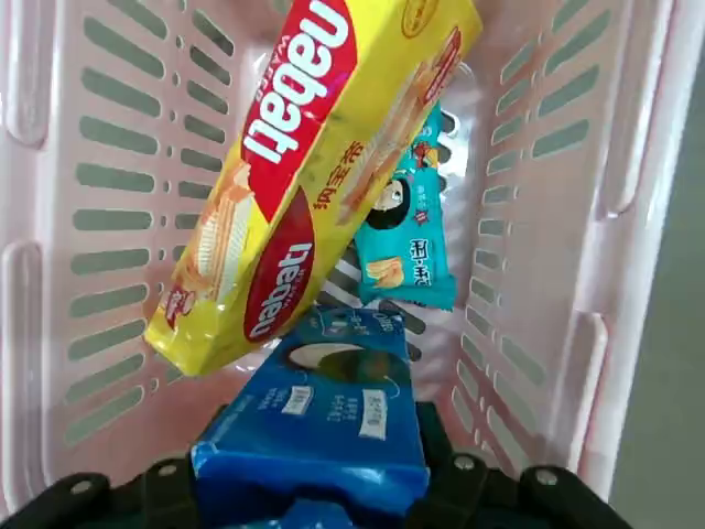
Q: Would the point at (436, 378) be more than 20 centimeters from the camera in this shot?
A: yes
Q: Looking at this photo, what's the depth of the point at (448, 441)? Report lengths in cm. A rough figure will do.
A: 12 centimeters
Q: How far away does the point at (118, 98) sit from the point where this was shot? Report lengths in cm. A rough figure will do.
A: 17 centimeters
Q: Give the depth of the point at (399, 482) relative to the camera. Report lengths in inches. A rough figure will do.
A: 4 inches
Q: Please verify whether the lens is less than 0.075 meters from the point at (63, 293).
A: no
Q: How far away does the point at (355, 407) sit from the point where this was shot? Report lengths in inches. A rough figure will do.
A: 5 inches
